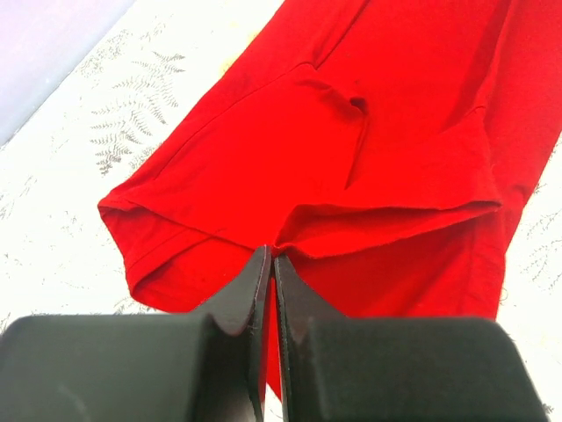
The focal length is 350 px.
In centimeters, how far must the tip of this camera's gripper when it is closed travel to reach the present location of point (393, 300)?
12.0

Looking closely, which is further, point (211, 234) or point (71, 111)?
point (71, 111)

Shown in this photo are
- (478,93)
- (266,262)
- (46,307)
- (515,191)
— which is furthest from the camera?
(46,307)

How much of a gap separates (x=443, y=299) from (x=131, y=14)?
45.6 centimetres

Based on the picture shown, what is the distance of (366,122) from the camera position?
282 millimetres

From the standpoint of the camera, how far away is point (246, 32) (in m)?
0.36

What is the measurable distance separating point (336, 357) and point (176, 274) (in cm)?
26.3

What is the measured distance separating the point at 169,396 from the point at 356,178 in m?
0.26

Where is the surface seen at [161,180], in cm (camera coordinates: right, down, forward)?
(-9.8, -2.9, 30.0)

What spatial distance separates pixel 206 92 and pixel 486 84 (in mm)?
239

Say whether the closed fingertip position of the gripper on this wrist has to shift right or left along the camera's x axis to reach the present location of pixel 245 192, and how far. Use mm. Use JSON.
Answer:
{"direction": "left", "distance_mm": 22}

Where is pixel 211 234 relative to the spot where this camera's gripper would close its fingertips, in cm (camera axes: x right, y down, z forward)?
(-5.0, -0.2, 13.1)

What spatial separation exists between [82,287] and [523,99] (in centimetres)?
39.1

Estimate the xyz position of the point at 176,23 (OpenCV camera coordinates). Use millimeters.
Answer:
(-113, -219, 392)

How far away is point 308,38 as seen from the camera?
325 millimetres

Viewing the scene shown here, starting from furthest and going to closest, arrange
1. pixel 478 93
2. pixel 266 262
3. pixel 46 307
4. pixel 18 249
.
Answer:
pixel 18 249 → pixel 46 307 → pixel 478 93 → pixel 266 262

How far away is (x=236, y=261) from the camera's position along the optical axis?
0.27 metres

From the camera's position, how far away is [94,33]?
423 millimetres

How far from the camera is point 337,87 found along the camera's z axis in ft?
0.99

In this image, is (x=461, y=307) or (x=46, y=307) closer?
(x=461, y=307)

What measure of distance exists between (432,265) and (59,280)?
31.0 centimetres

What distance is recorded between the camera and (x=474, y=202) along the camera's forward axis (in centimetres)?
21.1

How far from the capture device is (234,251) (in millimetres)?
274

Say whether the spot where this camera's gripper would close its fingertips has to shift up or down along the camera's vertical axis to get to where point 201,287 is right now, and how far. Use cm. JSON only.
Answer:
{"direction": "down", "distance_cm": 3.9}

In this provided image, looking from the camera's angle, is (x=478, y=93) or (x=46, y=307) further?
(x=46, y=307)

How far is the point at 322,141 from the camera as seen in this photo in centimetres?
28.6

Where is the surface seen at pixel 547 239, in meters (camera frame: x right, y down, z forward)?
(0.186, 0.017, 0.231)
